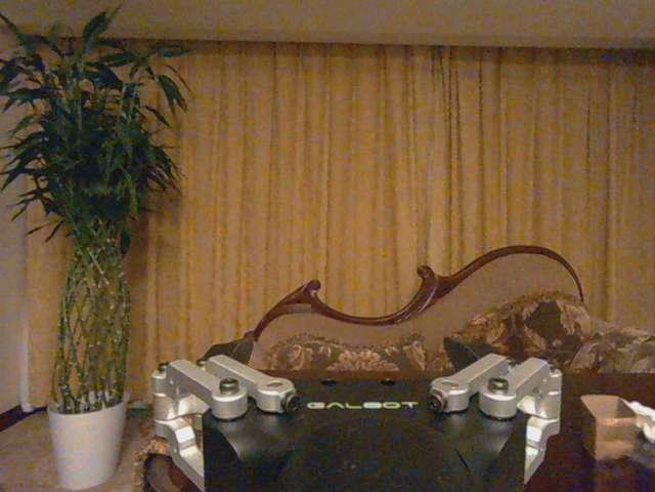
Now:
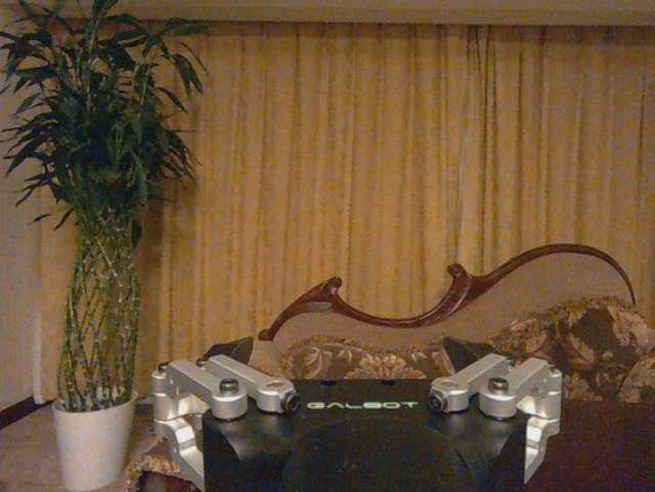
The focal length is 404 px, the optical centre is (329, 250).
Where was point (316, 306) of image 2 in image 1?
[297, 308]
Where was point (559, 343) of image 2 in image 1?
[515, 334]
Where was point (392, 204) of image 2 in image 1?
[366, 211]
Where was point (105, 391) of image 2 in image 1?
[98, 393]
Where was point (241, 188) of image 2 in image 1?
[223, 198]
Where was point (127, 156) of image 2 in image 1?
[117, 171]
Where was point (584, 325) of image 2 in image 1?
[537, 317]
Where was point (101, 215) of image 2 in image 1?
[93, 227]
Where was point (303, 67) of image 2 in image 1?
[280, 84]
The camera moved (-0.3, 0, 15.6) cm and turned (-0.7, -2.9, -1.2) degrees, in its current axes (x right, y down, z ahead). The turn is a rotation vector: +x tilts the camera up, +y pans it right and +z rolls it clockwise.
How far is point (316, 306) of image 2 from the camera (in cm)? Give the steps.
In image 1: (297, 308)
Lens distortion: small
Without the rotation = (297, 308) rotated by (0.7, 2.9, 1.2) degrees = (316, 302)
Parallax in y = 302 - 306 = -4 px, too small to triangulate
Depth ≈ 185.9 cm
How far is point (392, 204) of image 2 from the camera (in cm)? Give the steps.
In image 1: (366, 211)
Lens distortion: small
Without the rotation = (366, 211) rotated by (0.7, 2.9, 1.2) degrees = (388, 207)
Parallax in x = 388 - 392 = -4 px, too small to triangulate
Depth ≈ 237.6 cm
